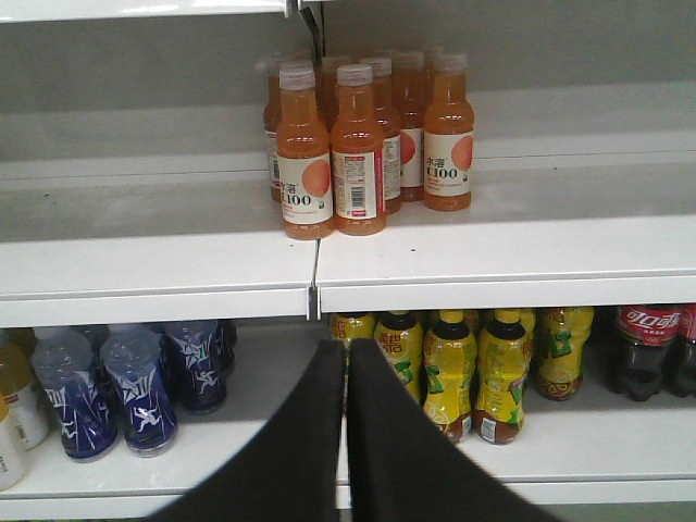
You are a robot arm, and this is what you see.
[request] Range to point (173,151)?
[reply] Roughly 85.0 cm.
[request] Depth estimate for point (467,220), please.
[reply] Roughly 68.6 cm.
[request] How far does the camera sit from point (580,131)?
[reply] Roughly 82.5 cm.
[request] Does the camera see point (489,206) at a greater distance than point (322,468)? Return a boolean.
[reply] True
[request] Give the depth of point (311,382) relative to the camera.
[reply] Roughly 9.5 cm.
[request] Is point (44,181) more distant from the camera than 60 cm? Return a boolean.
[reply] True
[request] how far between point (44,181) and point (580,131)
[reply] Roughly 84.2 cm.
